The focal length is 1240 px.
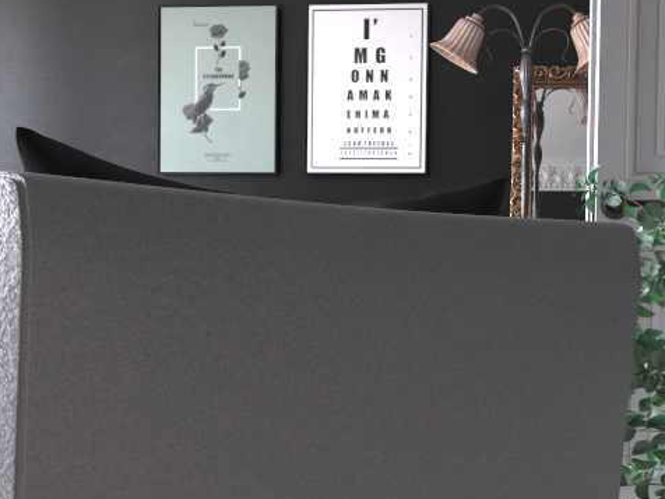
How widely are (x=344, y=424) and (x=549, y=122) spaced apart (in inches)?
268

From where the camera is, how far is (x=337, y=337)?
1.07 meters

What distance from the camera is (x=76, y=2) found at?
843cm

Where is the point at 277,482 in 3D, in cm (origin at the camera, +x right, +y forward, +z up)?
(-5, 104, -20)

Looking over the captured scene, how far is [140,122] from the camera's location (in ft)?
27.3

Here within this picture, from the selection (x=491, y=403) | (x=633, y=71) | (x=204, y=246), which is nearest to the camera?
(x=204, y=246)

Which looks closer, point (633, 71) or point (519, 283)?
point (519, 283)

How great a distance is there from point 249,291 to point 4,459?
0.76 ft

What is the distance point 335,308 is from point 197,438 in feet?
0.56

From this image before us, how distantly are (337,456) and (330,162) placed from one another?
693 cm

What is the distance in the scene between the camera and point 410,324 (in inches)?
44.2

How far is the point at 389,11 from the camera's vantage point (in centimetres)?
793

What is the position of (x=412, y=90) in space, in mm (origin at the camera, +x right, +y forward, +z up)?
(508, 7874, 993)

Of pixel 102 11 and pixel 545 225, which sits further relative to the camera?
pixel 102 11

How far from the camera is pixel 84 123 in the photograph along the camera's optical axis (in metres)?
8.39

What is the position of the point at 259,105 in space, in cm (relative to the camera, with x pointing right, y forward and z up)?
(-46, 808, 91)

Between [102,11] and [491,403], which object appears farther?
[102,11]

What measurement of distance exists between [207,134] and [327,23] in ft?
3.43

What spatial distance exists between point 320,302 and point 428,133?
6.85m

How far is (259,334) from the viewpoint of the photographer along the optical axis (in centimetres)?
103

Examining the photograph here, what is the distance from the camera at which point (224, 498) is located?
1009 mm

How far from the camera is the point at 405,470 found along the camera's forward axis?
1121 millimetres

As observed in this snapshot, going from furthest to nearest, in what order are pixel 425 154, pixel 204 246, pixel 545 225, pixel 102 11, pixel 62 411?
pixel 102 11
pixel 425 154
pixel 545 225
pixel 204 246
pixel 62 411
